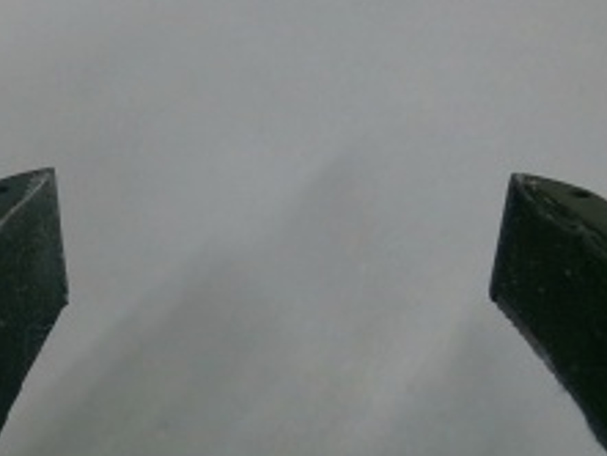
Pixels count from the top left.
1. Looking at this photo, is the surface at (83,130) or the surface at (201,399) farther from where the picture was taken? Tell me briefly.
Probably the surface at (83,130).
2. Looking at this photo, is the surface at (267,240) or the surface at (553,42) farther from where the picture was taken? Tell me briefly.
Probably the surface at (553,42).
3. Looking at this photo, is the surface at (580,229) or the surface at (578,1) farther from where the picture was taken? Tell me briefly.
Probably the surface at (578,1).
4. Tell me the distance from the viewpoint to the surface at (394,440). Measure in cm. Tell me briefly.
I'd say 13.6 cm.
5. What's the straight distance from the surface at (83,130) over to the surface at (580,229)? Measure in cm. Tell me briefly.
Around 12.1 cm, point to point.
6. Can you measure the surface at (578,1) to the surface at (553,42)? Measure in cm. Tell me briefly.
The distance is about 2.1 cm.
